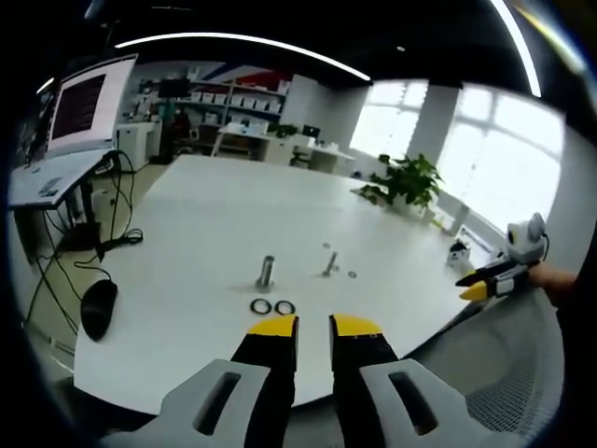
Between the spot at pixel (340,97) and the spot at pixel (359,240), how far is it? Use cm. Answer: Approximately 572.1 centimetres.
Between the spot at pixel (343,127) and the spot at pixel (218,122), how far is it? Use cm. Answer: Approximately 336.7 centimetres.
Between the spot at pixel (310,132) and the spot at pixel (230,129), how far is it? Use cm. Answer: Approximately 162.8 centimetres.
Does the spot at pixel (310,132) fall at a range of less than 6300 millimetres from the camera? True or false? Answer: True.
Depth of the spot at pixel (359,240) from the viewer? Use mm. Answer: Approximately 608 millimetres.
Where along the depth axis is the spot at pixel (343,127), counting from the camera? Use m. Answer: Approximately 4.654 metres.
